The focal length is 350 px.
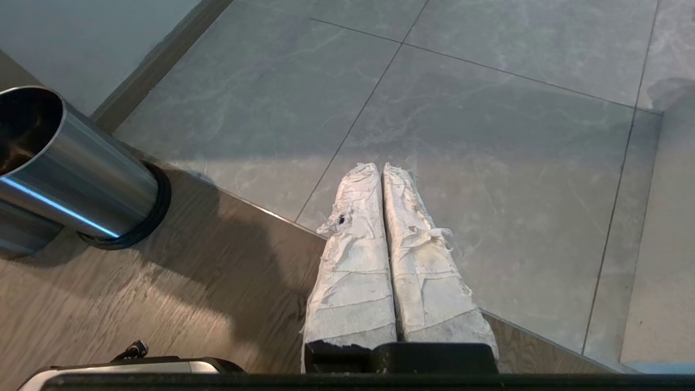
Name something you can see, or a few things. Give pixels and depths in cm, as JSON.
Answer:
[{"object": "steel bin", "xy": [71, 174], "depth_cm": 60.5}]

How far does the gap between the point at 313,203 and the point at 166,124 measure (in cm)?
48.2

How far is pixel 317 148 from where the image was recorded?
86.3cm

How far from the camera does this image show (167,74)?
1.02 m

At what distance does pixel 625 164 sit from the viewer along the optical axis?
2.525 ft

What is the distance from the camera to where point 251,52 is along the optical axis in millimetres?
1035

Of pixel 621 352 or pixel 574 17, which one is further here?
pixel 574 17

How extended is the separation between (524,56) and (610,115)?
262 mm

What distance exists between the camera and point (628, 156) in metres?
0.78

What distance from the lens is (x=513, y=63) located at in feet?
3.04

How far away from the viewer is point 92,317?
731mm

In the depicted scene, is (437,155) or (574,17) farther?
(574,17)

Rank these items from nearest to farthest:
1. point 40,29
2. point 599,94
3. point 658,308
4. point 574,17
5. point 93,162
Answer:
point 658,308 → point 93,162 → point 40,29 → point 599,94 → point 574,17

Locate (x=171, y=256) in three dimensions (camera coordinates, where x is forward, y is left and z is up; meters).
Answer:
(0.774, 0.389, -0.133)

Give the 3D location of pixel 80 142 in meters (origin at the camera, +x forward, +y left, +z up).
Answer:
(0.603, 0.463, 0.095)

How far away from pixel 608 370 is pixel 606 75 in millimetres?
703

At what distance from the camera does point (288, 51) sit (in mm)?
1021

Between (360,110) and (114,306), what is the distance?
2.346 feet
